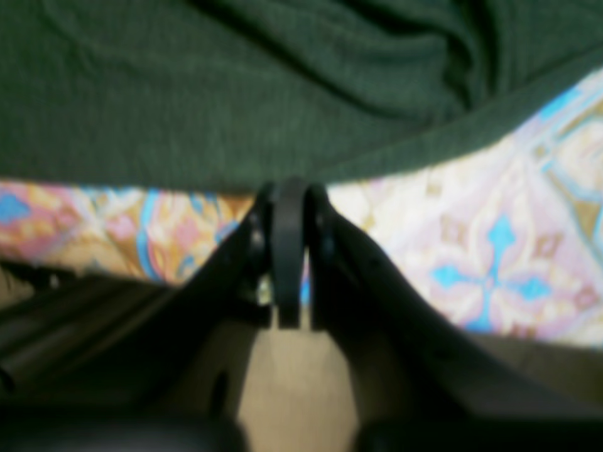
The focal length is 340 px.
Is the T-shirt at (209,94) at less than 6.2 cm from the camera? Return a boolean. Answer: false
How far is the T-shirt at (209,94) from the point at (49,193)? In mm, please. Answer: In the real scene, the T-shirt at (209,94) and the point at (49,193) are separated by 85 mm, point to point.
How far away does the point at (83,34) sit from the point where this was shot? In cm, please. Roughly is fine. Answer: Measured from the camera, the point at (83,34) is 15 cm away.
